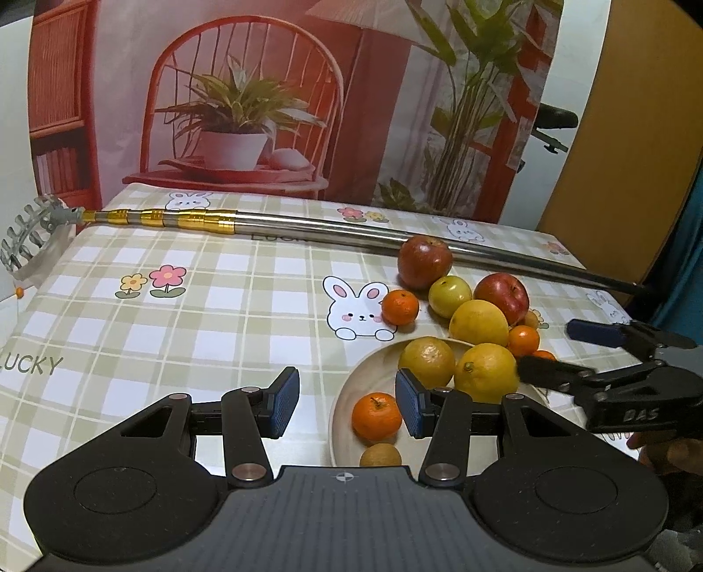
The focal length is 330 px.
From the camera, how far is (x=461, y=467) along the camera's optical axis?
2.39 inches

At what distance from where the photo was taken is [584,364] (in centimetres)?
33.4

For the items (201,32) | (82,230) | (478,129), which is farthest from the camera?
(478,129)

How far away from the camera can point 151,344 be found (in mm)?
247

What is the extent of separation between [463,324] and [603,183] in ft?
2.001

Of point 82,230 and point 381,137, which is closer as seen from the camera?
point 82,230

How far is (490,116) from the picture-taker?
0.654 meters

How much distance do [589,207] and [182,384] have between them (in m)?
0.832

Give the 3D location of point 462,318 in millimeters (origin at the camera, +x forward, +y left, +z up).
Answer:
(296, -110, -20)

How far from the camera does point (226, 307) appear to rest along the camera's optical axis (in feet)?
0.988

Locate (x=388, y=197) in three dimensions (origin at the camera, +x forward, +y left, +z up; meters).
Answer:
(0.769, -0.104, 0.241)

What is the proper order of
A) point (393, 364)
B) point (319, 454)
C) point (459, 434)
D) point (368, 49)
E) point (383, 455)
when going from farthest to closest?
point (368, 49), point (393, 364), point (319, 454), point (383, 455), point (459, 434)

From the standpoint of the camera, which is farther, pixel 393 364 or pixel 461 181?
pixel 461 181

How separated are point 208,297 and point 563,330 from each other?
446 millimetres

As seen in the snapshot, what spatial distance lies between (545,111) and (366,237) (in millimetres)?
886

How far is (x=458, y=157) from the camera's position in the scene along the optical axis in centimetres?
71.8

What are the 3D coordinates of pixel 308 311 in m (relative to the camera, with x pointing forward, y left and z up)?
(0.320, 0.036, -0.014)

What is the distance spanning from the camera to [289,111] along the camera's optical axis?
1.918 feet

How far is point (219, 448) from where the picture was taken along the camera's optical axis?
19.4 centimetres

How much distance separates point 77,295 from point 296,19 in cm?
59.1

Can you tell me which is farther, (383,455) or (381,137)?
(381,137)

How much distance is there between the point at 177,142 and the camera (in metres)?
0.567

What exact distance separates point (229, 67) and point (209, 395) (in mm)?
594
